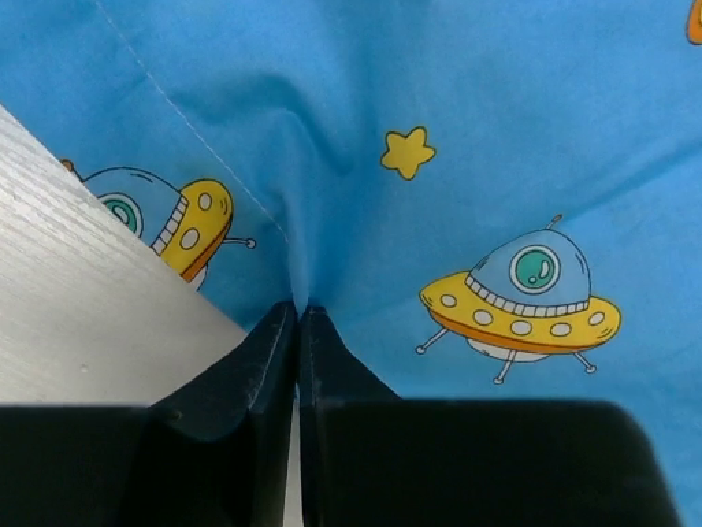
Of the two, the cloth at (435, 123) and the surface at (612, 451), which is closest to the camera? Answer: The surface at (612, 451).
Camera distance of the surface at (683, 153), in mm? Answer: 142 mm.
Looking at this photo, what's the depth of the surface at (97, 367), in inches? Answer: 5.6 in.
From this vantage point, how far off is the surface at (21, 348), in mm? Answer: 135 mm.
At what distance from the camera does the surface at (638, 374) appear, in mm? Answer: 163 mm.
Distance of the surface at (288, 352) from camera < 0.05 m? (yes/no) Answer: No.
